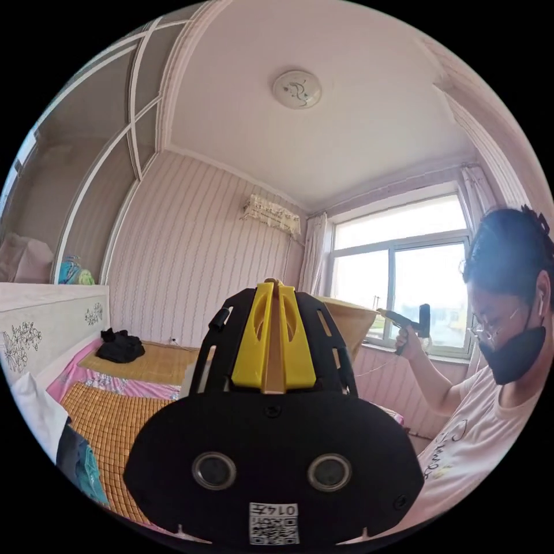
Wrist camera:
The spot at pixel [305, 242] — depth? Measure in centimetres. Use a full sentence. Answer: From the look of it, the spot at pixel [305, 242] is 296 cm from the camera.
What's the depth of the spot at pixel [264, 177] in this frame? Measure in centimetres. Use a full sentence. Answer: The z-distance from the camera to the spot at pixel [264, 177] is 226 cm.
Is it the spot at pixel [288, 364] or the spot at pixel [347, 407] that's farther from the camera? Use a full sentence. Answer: From the camera's viewpoint, the farther of the spot at pixel [288, 364] and the spot at pixel [347, 407] is the spot at pixel [288, 364].
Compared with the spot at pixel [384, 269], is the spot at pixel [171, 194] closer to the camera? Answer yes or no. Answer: Yes
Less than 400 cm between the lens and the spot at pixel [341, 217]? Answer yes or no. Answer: Yes
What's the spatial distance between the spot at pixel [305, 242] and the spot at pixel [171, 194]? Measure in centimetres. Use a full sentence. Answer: A string stretched from the spot at pixel [305, 242] to the spot at pixel [171, 194] would measure 234 cm.
